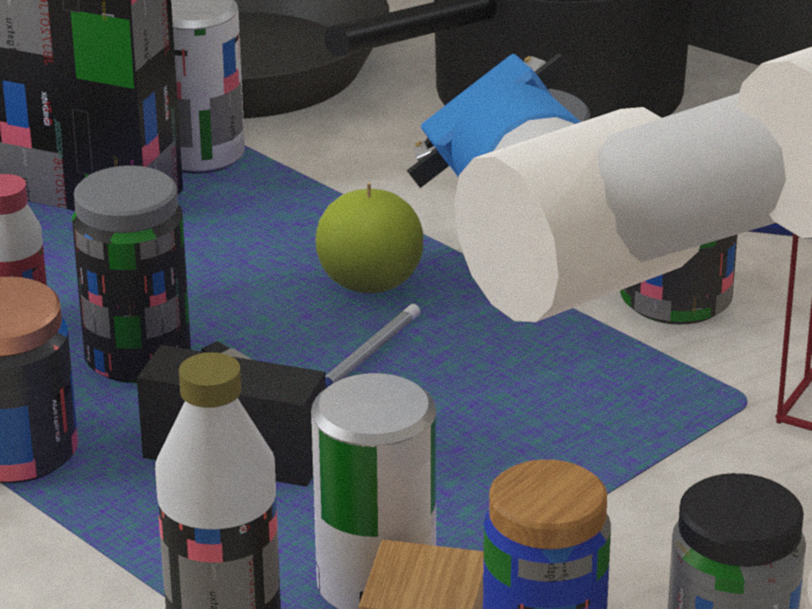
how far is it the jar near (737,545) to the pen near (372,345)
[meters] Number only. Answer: 0.45
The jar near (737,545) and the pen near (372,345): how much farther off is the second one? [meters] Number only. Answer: 0.41
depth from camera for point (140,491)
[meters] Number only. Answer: 1.39
